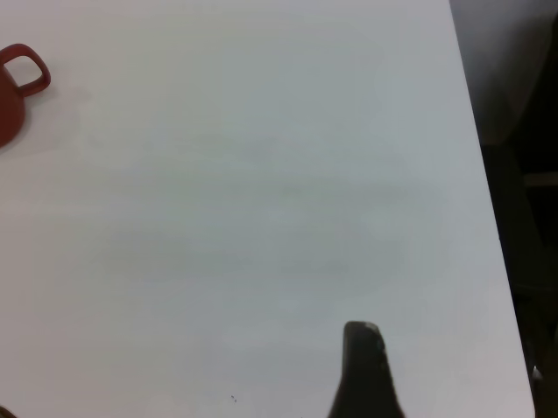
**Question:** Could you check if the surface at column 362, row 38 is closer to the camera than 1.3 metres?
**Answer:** Yes.

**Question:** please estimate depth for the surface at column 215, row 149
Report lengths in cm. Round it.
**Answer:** 56 centimetres.

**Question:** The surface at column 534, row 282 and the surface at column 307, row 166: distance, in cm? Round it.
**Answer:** It comes to 35 centimetres.

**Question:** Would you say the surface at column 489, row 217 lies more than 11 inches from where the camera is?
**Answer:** Yes.

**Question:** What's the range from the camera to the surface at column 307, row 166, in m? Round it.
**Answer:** It's about 0.56 metres away.

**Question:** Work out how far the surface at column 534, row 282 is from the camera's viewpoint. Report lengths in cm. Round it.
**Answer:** That's 69 centimetres.

